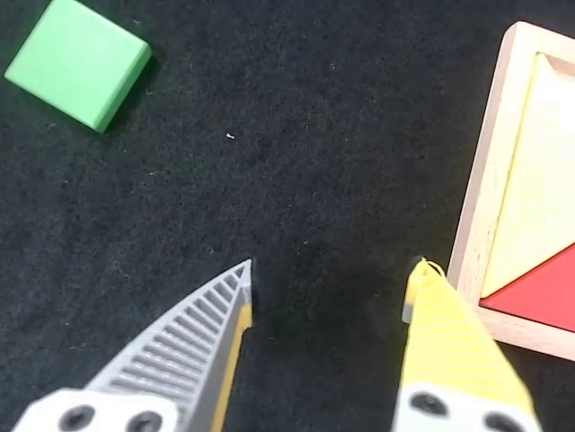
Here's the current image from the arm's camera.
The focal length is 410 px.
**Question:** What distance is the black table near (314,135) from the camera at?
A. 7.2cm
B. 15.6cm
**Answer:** B

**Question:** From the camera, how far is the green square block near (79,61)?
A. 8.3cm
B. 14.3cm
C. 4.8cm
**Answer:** B

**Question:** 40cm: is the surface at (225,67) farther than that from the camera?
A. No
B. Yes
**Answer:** A

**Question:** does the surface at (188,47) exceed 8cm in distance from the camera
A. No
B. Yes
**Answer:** B

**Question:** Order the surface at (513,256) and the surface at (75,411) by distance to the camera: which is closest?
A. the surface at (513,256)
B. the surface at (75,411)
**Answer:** B

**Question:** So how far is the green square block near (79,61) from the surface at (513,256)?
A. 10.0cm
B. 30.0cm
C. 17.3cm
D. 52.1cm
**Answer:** C

